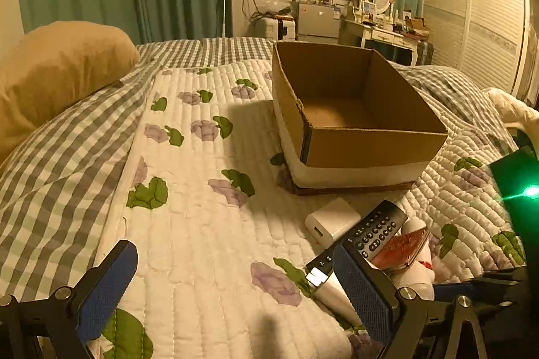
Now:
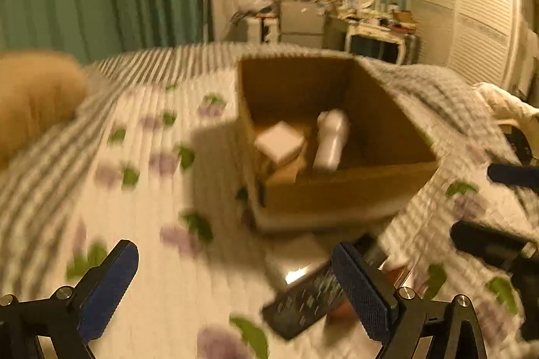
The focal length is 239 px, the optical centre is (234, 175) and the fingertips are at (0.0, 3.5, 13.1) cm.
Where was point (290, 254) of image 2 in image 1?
[323, 212]
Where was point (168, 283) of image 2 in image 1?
[219, 223]
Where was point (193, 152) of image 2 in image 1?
[231, 123]
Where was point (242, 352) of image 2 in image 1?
[290, 286]
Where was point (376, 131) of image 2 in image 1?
[393, 111]
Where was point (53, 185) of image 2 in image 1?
[106, 133]
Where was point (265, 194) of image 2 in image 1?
[309, 143]
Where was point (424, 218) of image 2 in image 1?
[435, 190]
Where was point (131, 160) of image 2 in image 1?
[174, 125]
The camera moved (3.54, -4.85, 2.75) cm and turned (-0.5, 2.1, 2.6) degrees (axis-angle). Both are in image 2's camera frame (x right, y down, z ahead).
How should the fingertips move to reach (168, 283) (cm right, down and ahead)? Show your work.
Match in image 1: (219, 223)
Lens distortion: too large to triangulate
Estimated depth ≈ 17.7 cm
Right of the camera ≈ -5.4 cm
Down from the camera ≈ 8.8 cm
Offset = (right, down, depth) − fingertips = (-5.4, 8.8, 17.7) − (0.0, 3.5, 13.1) = (-5.4, 5.3, 4.6) cm
If I closed now, would that point be between the fingertips? no
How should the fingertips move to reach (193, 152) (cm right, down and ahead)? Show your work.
Match in image 1: (231, 123)
Lens distortion: small
With the camera's turn undone = (231, 123) rotated by (0.5, -2.1, -2.6) degrees = (220, 121)
Parallax in y = 121 − 152 = -31 px
Pixels from centre = 121 − 175 = -54 px
Depth = (focal length × move down − pixels from centre × move ahead) ÷ parallax = (239 × (-4.85) − (-54) × 2.75) ÷ (-31) = (-1159.15 − (-148.5)) ÷ (-31) = -1010.65 ÷ (-31) = 32.6 cm
Right of the camera = (x − centre x) × depth ÷ focal length = (193 − 234) × 32.6 ÷ 239 = -5.6 cm
Down from the camera = (y − centre y) × depth ÷ focal length = (152 − 175) × 32.6 ÷ 239 = -3.1 cm
Offset = (right, down, depth) − fingertips = (-5.6, -3.1, 32.6) − (0.0, 3.5, 13.1) = (-5.6, -6.6, 19.5) cm
If I closed now, would that point be between the fingertips? no
